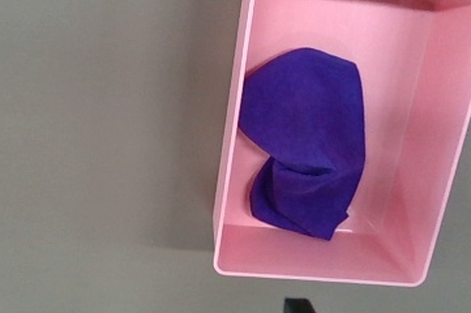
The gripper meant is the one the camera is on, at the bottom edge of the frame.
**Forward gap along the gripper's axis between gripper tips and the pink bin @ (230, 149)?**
~13.7 in

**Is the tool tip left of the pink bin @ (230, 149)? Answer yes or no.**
yes

